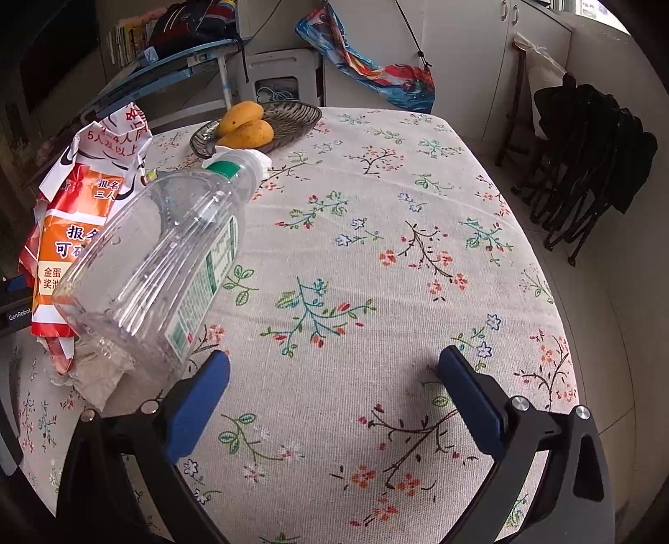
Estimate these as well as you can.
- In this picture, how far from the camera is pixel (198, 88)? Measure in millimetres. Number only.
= 928
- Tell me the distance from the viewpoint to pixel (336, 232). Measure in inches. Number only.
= 6.2
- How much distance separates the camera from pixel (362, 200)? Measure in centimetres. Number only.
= 17.6
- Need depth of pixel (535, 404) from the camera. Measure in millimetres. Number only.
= 88
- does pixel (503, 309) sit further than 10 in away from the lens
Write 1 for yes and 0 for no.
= 0
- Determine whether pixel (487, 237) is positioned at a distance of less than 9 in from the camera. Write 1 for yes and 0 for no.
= 1
